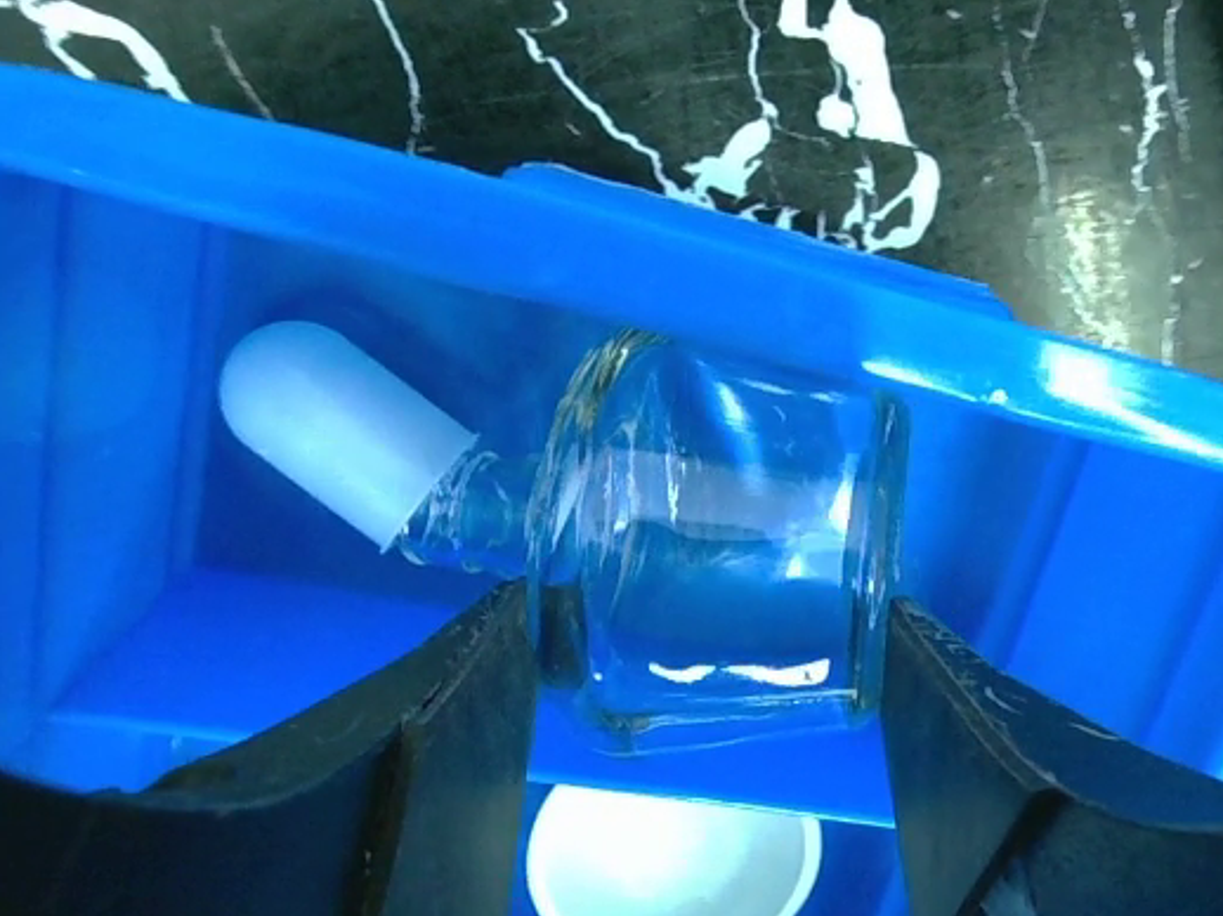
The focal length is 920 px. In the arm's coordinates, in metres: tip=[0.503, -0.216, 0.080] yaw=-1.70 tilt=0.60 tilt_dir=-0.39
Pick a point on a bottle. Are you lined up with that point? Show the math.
Bottle: at (695, 530)
Where the gripper would land if lowered straight down: (716, 609)
Error right in the image ~ -0.007 m
Error up in the image ~ 0.019 m
Image right, in the arm's axes = (cos(yaw), sin(yaw)) = (cos(-1.70), sin(-1.70)) = (-0.129, -0.992)
Image up, in the arm's axes = (-sin(yaw), cos(yaw)) = (0.992, -0.129)
Move = error right * image right + error up * image up = -0.007 * (-0.129, -0.992) + 0.019 * (0.992, -0.129) = (0.020, 0.004) m
Goal = tip + move = (0.503, -0.216) + (0.020, 0.004) = (0.523, -0.212) m
Distance to move = sqrt(0.020**2 + 0.004**2) = 0.02040 m
Lined up (within 0.02 m)? 0.02040 >= 0.02, so no
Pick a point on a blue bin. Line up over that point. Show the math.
Blue bin: at (1141, 534)
Where the gripper would land if lowered straight down: (716, 609)
Error right in the image ~ 0.084 m
Error up in the image ~ 0.004 m
Image right, in the arm's axes = (cos(yaw), sin(yaw)) = (cos(-1.70), sin(-1.70)) = (-0.129, -0.992)
Image up, in the arm's axes = (-sin(yaw), cos(yaw)) = (0.992, -0.129)
Move = error right * image right + error up * image up = 0.084 * (-0.129, -0.992) + 0.004 * (0.992, -0.129) = (-0.007, -0.084) m
Goal = tip + move = (0.503, -0.216) + (-0.007, -0.084) = (0.496, -0.300) m
Distance to move = sqrt((-0.007)**2 + (-0.084)**2) = 0.084 m
Lined up before moving (within 0.02 m)? 0.084 >= 0.02, so no
